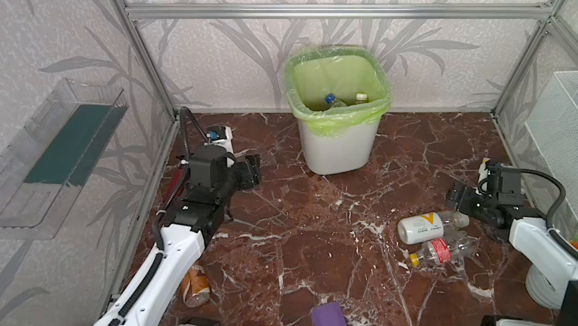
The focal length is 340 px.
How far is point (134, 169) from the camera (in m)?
1.051
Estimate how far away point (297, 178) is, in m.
1.060
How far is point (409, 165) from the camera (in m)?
1.095
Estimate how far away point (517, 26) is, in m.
1.038
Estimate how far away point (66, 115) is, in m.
0.774
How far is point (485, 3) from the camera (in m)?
0.984
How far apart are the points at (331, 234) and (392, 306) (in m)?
0.233
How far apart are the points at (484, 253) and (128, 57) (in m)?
1.152
